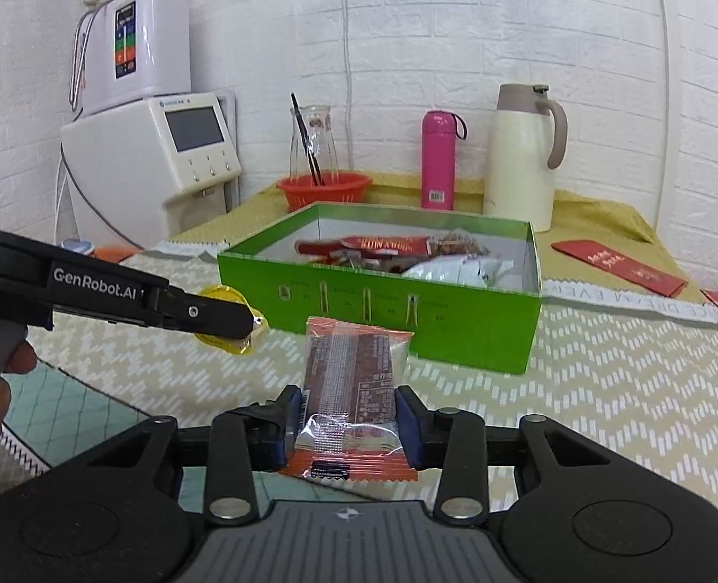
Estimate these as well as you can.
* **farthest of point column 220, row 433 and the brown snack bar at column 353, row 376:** brown snack bar at column 353, row 376
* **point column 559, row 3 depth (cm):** 54
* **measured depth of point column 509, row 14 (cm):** 58
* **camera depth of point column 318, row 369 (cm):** 15
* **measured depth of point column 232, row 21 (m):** 0.76
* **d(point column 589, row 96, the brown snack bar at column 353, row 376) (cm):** 76
